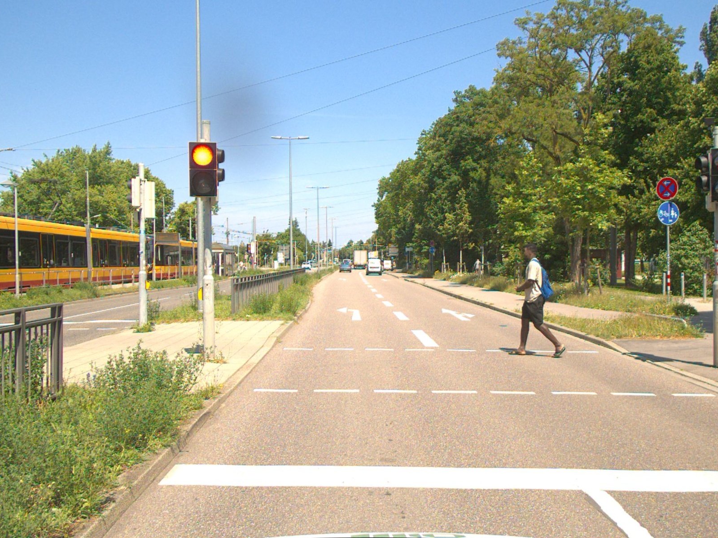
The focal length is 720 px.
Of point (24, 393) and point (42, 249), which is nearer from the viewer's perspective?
point (24, 393)

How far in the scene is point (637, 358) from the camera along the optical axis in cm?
1170

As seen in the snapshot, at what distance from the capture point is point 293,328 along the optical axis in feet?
53.7

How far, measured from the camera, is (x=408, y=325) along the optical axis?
17.4 metres

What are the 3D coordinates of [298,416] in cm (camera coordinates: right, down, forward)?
(-60, 140, 725)

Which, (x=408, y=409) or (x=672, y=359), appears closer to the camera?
(x=408, y=409)

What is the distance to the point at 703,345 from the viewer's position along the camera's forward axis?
1256 cm

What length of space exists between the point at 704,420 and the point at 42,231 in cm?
3280

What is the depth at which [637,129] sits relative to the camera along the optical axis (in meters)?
40.3

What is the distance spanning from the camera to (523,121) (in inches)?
1517

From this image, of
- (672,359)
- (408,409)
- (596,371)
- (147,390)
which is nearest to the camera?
(147,390)

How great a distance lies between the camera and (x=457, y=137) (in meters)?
61.0

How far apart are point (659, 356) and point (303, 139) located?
34858 mm

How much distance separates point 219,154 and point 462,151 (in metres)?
53.7

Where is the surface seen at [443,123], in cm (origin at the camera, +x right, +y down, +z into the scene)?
(750, -1241, 6461)

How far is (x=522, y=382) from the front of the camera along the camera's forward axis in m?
9.30

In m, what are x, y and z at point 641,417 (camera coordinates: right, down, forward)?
(2.84, 1.42, 7.25)

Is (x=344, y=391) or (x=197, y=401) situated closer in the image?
(x=197, y=401)

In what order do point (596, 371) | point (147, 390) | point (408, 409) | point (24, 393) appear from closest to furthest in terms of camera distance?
point (24, 393) < point (147, 390) < point (408, 409) < point (596, 371)

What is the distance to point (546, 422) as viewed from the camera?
6951mm

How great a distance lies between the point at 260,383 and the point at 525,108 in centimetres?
2915

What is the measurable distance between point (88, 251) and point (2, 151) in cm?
1171

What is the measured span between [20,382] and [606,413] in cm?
550
